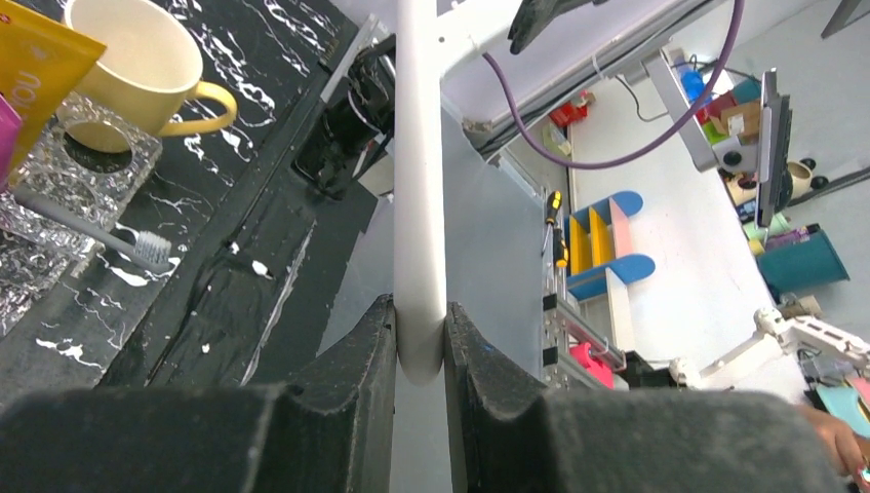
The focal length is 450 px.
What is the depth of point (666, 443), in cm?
3.1
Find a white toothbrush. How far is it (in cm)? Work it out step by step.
Location: (419, 154)
Edges: (394, 192), (442, 192)
Size in pixels = 442 - 394 = 48 px
Actual size: about 1.3 cm
Distance from the camera = focal length * actual size / size in pixels = 450 * 1.3 / 48 = 12.2 cm
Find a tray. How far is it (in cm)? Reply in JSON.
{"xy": [63, 175], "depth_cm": 25.6}
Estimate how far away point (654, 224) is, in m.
2.57
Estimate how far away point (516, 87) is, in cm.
77.7
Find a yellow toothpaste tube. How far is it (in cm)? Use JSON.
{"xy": [32, 72], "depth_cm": 22.8}
